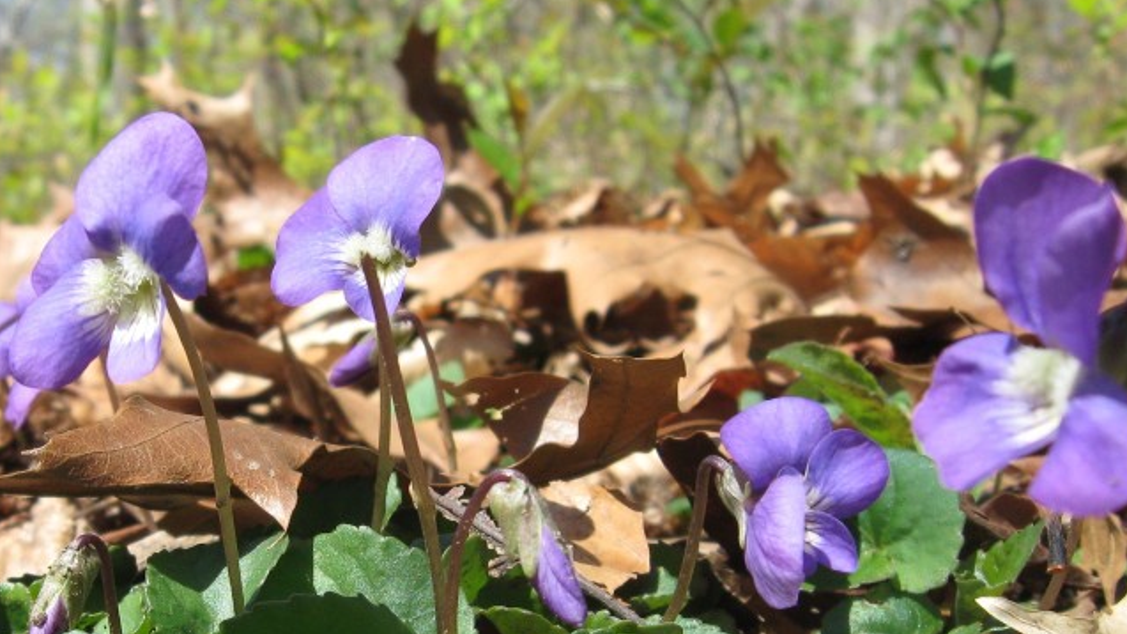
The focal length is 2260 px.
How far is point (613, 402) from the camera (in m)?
0.26
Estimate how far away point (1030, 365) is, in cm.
17.9
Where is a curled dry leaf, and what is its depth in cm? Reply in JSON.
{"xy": [108, 464], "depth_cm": 25.5}
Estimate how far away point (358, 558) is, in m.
0.24
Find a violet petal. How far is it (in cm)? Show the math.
Position in the image: (1050, 250)
Edges: (1023, 160), (1083, 363)
Size in the image = √((1083 − 1023)² + (363 − 160)²) = 212 px
Real size ≈ 1.6 cm
Distance = focal length × real size / size in the image = 2260 × 1.6 / 212 = 17.1 cm
